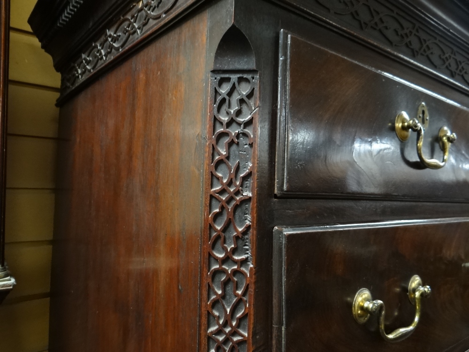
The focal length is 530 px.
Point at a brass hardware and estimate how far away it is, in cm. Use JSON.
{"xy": [379, 309], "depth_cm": 58.3}
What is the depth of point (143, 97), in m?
0.641
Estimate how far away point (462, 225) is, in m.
0.737
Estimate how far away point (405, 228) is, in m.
0.638
